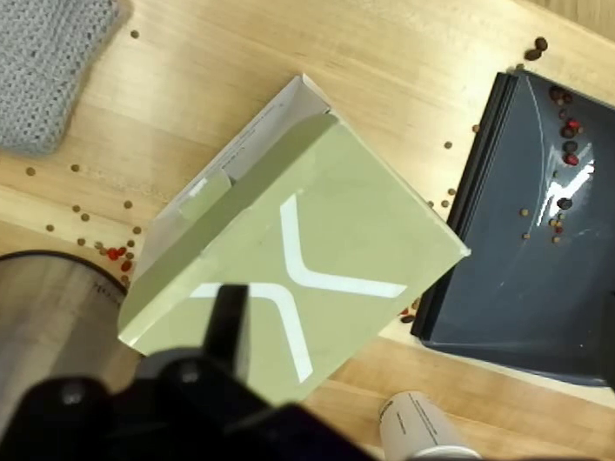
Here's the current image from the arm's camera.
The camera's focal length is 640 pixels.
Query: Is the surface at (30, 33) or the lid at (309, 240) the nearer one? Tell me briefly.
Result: The lid at (309, 240) is the nearer one.
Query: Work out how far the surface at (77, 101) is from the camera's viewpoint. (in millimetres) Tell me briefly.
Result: Its depth is about 445 millimeters.
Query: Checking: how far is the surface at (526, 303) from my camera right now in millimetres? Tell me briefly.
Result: It's roughly 536 millimeters from the lens.
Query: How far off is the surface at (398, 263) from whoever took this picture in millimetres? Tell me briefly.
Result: 339 millimeters from the camera.
